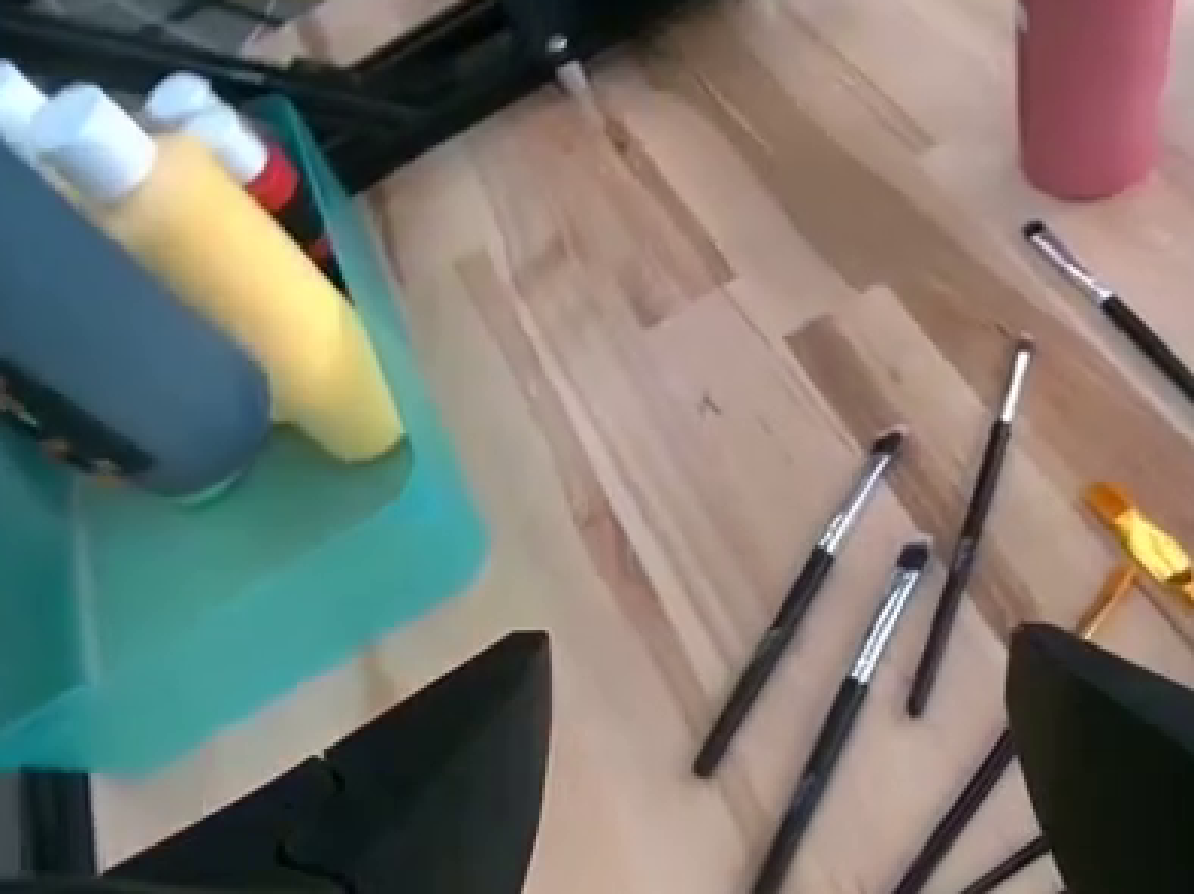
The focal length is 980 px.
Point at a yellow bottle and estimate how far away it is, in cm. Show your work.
Pixel: (171, 204)
Endpoints: (66, 89), (390, 446)
Span in the image = √((390 - 66)² + (446 - 89)²) = 482 px
Physical span ≈ 16.2 cm
Depth = focal length · physical span / span in the image = 980 · 16.2 / 482 = 32.9 cm
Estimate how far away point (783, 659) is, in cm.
31.9
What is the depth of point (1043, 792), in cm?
9.6
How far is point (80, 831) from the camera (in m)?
0.364
